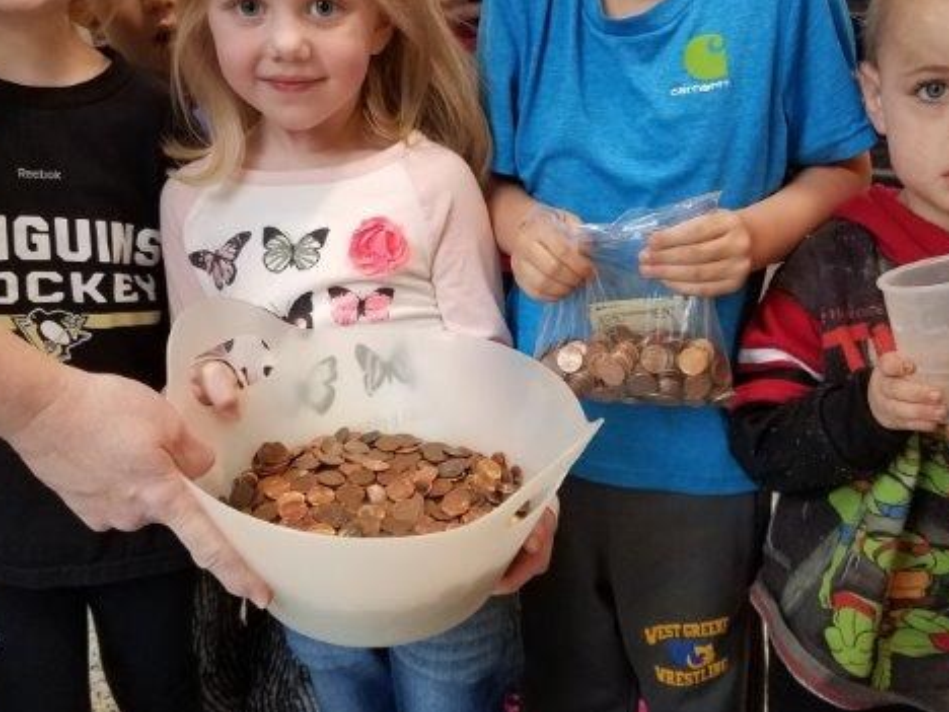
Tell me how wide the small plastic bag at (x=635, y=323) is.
Something like 13.8 cm.
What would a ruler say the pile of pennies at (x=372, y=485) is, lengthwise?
Roughly 20.1 cm.
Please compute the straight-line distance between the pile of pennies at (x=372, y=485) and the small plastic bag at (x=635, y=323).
Best guess: 22.5 cm.
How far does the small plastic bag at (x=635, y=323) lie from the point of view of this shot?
It's about 111.3 cm away.
